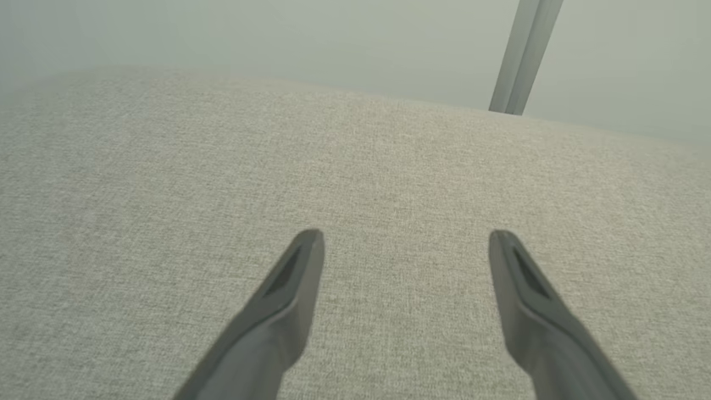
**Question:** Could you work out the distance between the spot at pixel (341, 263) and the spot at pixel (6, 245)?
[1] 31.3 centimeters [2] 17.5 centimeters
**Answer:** [2] 17.5 centimeters

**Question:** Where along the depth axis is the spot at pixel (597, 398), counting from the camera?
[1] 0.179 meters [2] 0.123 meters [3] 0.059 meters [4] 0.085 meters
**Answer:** [3] 0.059 meters

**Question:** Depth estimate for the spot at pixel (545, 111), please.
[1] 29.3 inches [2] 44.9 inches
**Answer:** [1] 29.3 inches

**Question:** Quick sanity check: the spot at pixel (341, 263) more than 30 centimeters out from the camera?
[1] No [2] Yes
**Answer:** [1] No

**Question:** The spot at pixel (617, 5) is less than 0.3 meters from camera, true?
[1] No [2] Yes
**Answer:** [1] No

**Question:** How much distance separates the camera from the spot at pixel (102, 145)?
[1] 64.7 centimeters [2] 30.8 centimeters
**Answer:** [2] 30.8 centimeters

